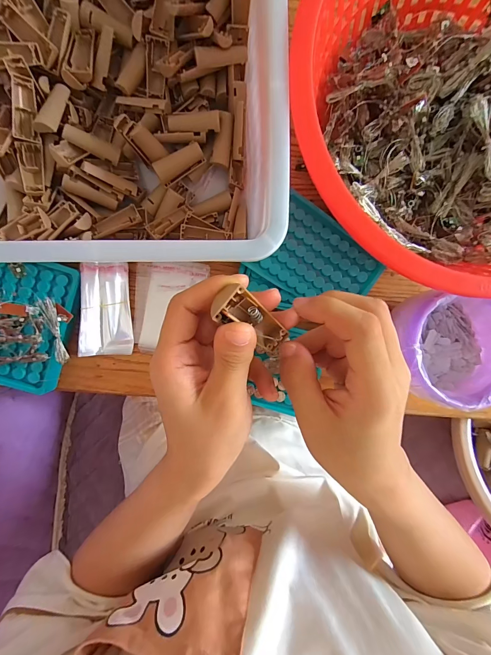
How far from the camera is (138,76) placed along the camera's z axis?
0.967 ft

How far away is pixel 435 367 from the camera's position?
31.9 cm

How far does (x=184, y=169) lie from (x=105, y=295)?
0.155 meters

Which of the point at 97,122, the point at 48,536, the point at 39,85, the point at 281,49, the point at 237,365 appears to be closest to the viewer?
the point at 237,365

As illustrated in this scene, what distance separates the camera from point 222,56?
28.7 cm

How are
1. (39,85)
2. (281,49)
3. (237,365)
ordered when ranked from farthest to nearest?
(39,85)
(281,49)
(237,365)

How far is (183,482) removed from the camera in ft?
0.594

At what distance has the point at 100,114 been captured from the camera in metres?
0.315

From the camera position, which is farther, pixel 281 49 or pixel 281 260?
pixel 281 260

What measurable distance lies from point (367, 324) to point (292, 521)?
224 millimetres

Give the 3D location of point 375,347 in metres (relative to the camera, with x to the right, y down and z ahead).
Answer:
(0.060, 0.009, 0.143)

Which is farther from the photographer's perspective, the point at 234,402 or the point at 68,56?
the point at 68,56

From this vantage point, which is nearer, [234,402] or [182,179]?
[234,402]

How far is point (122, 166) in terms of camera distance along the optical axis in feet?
1.032

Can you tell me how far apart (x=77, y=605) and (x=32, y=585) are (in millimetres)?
48

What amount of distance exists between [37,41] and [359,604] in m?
0.517

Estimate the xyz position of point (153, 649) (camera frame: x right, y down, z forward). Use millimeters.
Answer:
(-51, 177, 170)

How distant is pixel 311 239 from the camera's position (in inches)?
12.87

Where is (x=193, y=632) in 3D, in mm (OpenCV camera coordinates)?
(-30, 176, 178)

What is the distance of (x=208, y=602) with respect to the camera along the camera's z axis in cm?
19.3

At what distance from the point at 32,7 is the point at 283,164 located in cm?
26.7

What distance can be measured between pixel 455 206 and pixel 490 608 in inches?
13.58

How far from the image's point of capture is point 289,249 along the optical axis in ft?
1.066
